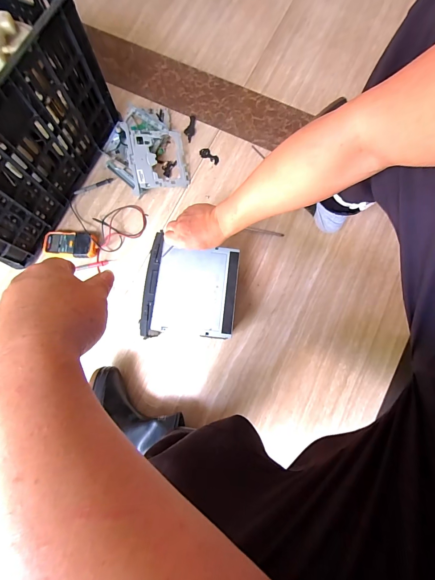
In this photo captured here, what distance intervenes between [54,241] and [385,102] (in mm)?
690

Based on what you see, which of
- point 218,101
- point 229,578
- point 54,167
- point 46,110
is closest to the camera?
point 229,578

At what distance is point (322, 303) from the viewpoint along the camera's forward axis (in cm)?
64.8

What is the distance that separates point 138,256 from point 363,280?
0.548m

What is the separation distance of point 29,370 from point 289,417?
1.895 feet

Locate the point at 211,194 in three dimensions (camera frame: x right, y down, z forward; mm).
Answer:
(-14, -248, 716)

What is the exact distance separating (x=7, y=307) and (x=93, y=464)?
0.110 meters

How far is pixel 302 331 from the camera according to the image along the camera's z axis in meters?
0.638

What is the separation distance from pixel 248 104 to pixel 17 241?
694mm

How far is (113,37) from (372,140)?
95.0cm

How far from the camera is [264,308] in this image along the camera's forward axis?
65.0 cm

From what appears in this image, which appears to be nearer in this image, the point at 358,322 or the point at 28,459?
the point at 28,459

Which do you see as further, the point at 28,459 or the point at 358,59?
the point at 358,59

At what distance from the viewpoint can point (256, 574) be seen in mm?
122

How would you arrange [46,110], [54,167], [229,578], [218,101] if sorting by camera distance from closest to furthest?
[229,578], [46,110], [54,167], [218,101]

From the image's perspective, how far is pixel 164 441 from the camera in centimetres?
33.9

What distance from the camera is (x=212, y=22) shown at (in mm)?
826

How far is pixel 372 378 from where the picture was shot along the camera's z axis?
617 millimetres

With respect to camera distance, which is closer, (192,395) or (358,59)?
(192,395)

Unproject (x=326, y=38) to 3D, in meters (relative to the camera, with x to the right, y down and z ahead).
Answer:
(0.324, -0.745, 0.817)

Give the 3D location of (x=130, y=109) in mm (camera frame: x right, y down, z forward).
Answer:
(-228, -474, 726)

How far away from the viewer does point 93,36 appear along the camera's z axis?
0.840m

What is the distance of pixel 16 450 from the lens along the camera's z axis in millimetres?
116
